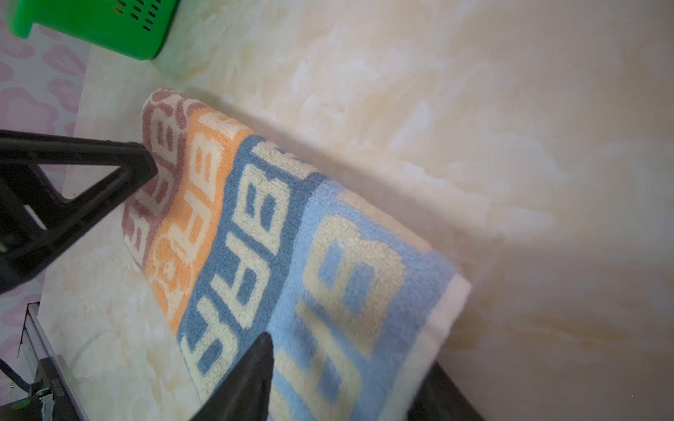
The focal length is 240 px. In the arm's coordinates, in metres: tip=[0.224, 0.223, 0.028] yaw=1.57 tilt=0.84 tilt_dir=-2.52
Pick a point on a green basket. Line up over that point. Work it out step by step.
Green basket: pixel (123, 25)
Where the gripper would land: (332, 344)
Error right in the image ≈ -0.227 m
Error up in the image ≈ 0.245 m
Image right, in the arm's axes = (cos(yaw), sin(yaw)) = (cos(1.57), sin(1.57)) = (0.001, 1.000)
Image up, in the arm's axes = (-sin(yaw), cos(yaw)) = (-1.000, 0.001)
Move = error right × image right + error up × image up = -0.227 × (0.001, 1.000) + 0.245 × (-1.000, 0.001) = (-0.245, -0.227) m
Goal = tip + move = (0.224, 0.223) + (-0.245, -0.227) = (-0.021, -0.004) m
Distance to move = √((-0.245)² + (-0.227)²) = 0.334 m
Lined up before moving (within 0.02 m)? 0.334 ≥ 0.02, so no
